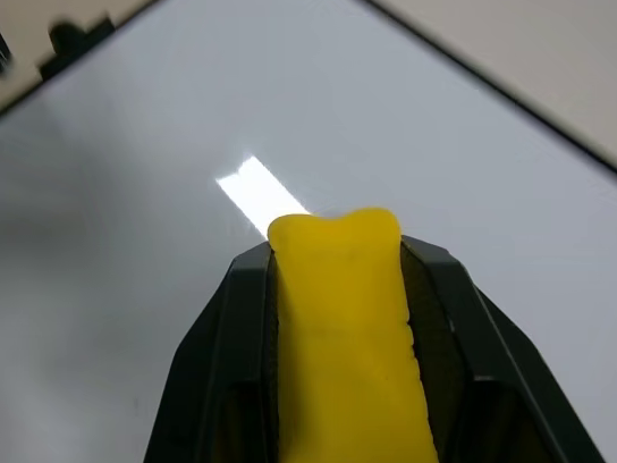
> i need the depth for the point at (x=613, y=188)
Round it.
12 centimeters
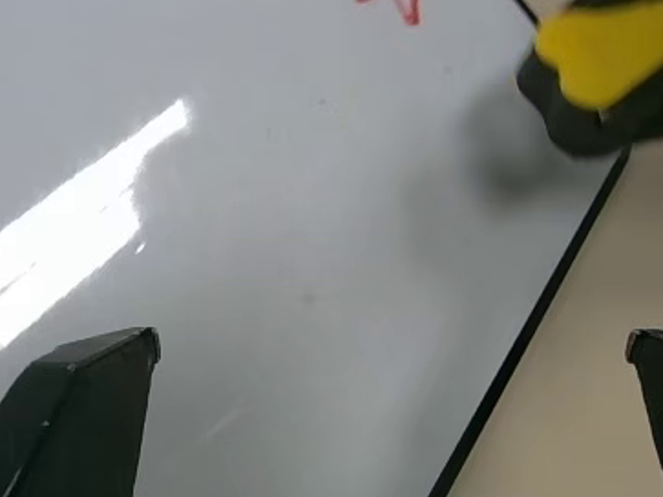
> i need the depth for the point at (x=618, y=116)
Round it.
15 centimeters
